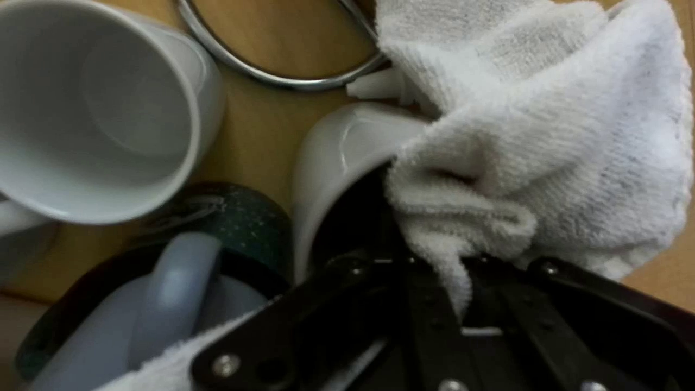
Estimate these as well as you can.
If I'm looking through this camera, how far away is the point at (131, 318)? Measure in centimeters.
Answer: ~12.7 cm
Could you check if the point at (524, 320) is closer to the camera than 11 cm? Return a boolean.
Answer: true
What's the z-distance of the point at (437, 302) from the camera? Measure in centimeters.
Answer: ~9.6 cm
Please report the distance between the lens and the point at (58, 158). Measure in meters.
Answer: ~0.165 m
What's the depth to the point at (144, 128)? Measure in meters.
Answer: ~0.210 m
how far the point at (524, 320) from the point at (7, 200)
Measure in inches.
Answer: ~7.5 in
